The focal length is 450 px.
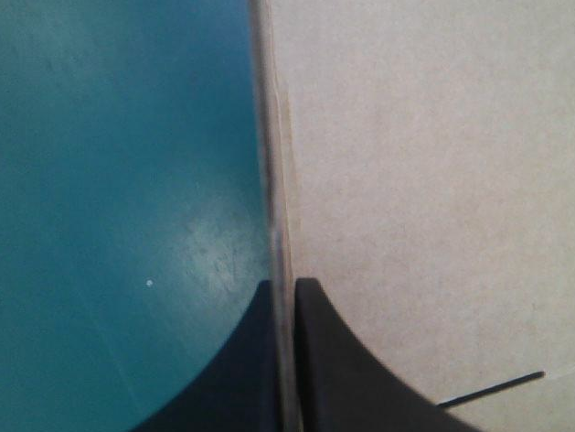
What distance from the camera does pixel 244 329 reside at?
92 mm

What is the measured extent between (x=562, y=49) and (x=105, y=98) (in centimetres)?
22.7

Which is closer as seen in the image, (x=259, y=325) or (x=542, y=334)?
(x=259, y=325)

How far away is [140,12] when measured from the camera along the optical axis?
9.05 inches

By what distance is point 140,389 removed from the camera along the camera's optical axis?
0.290 metres

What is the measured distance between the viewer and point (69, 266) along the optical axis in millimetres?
274

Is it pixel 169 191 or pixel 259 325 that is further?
pixel 169 191

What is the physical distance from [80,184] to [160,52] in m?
0.088

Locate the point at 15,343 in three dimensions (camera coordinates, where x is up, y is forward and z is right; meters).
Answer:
(-0.081, 0.293, -0.173)

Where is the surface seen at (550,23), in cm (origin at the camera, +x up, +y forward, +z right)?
(8.7, 20.2, 11.8)

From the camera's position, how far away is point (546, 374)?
0.247m

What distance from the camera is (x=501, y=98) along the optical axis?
0.691 feet

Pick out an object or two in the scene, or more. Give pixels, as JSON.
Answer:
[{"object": "box floor", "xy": [426, 180]}]

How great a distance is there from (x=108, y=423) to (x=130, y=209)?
145 millimetres

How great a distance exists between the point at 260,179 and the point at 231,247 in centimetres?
4.3

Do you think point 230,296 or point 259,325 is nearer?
point 259,325

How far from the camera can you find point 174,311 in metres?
0.272

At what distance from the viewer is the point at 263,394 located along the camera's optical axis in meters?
0.070
